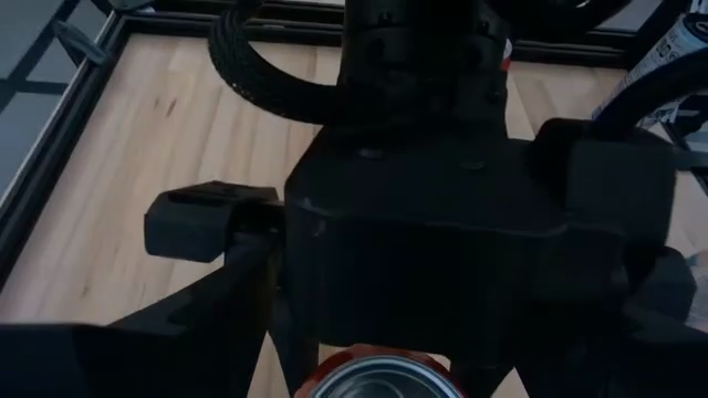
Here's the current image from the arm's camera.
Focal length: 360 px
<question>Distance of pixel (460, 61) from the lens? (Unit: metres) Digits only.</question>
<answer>0.108</answer>
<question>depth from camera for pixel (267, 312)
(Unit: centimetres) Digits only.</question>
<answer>9.2</answer>
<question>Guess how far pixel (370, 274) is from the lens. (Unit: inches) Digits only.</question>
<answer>2.8</answer>
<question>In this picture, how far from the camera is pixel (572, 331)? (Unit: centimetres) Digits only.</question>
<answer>7.2</answer>
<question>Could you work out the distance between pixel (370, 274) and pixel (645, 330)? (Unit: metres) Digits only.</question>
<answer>0.048</answer>
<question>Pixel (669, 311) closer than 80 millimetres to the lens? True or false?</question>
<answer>false</answer>
